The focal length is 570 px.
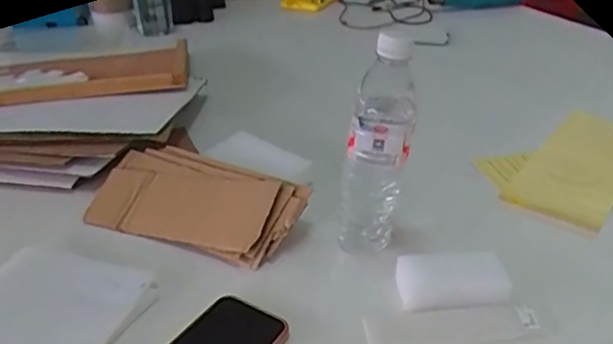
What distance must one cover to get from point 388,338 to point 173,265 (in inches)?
8.70

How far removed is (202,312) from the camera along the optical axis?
20.35 inches

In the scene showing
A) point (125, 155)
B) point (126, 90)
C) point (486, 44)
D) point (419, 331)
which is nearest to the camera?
point (419, 331)

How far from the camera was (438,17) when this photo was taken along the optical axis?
126.3 centimetres

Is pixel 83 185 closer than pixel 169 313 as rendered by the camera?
No

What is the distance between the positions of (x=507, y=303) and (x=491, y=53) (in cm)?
76.4

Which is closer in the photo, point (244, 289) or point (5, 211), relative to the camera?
point (244, 289)

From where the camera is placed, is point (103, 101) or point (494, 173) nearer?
point (494, 173)

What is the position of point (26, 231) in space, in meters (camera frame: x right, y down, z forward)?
(-0.367, 0.079, 0.749)

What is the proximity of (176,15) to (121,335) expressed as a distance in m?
0.893

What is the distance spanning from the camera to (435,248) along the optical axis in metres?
0.545

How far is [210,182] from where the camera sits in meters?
0.641

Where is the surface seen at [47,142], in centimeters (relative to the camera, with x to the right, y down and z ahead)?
(-33.2, -3.8, 73.3)

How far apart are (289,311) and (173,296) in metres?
0.113

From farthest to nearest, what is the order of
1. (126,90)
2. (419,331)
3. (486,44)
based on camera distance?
1. (486,44)
2. (126,90)
3. (419,331)

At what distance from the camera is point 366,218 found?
584mm

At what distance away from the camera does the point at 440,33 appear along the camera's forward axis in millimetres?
1164

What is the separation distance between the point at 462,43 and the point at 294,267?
29.91 inches

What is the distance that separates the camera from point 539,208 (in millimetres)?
659

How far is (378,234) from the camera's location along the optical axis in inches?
23.18

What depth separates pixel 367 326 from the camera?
50.2cm

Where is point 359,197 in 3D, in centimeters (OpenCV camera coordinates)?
(5.2, 2.6, 56.8)

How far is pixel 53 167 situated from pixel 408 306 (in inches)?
18.28
